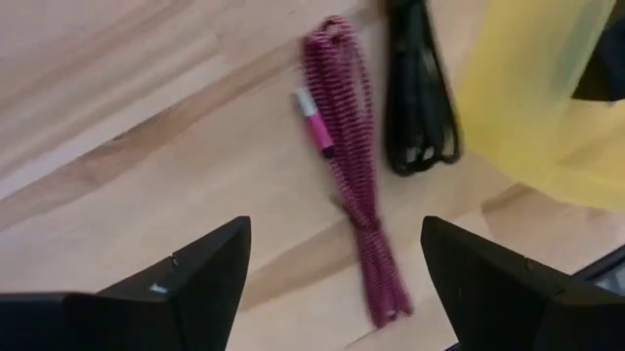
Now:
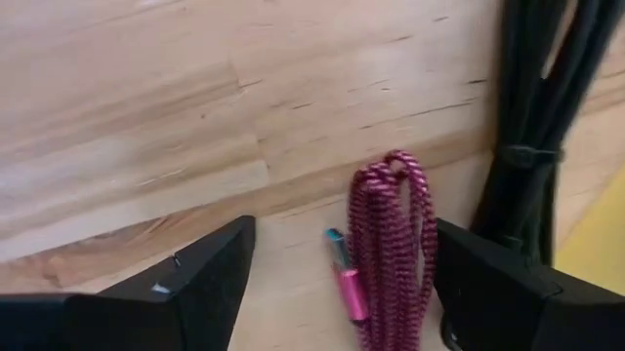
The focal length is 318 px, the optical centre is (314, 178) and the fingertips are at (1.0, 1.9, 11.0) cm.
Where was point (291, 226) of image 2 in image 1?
[261, 98]
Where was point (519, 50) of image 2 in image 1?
out of view
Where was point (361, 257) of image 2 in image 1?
[318, 104]
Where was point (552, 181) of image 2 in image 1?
[425, 10]
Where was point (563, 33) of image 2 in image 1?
out of view
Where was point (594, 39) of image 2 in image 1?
out of view
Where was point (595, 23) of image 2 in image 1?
out of view
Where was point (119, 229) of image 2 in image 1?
[132, 128]
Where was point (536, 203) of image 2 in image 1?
[418, 26]
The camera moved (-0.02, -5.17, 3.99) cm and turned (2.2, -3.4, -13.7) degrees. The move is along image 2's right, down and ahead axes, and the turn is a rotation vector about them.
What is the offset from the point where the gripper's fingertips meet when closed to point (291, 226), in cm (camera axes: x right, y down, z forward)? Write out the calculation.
In image 1: (261, 98)
Lens distortion: small
Without the rotation = (261, 98) rotated by (-2.2, 3.4, 13.7) degrees = (299, 103)
Disparity in y = 103 − 226 = -123 px
Pixels from centre = 103 − 178 = -75 px
Depth = (focal length × move down − pixels from centre × move ahead) ÷ disparity = (318 × (-5.17) − (-75) × 3.99) ÷ (-123) = (-1644.06 − (-299.25)) ÷ (-123) = -1344.81 ÷ (-123) = 10.9 cm
Right of the camera = (x − centre x) × depth ÷ focal length = (291 − 314) × 10.9 ÷ 318 = -0.8 cm
Down from the camera = (y − centre y) × depth ÷ focal length = (226 − 178) × 10.9 ÷ 318 = 1.6 cm
From the fingertips = (right, down, depth) − fingertips = (-0.8, 1.6, 10.9) − (1.0, 1.9, 11.0) = (-1.8, -0.3, -0.1) cm
If I closed now, would that point be between the fingertips? yes
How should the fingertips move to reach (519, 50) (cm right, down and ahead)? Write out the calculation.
In image 1: out of view, so can't triangulate
Depth ≈ 9.5 cm
Right of the camera = (x − centre x) × depth ÷ focal length = (519 − 314) × 9.5 ÷ 318 = 6.1 cm
Down from the camera = (y − centre y) × depth ÷ focal length = (50 − 178) × 9.5 ÷ 318 = -3.8 cm
From the fingertips = (right, down, depth) − fingertips = (6.1, -3.8, 9.5) − (1.0, 1.9, 11.0) = (5.1, -5.7, -1.5) cm
If I closed now, would that point be between the fingertips? no
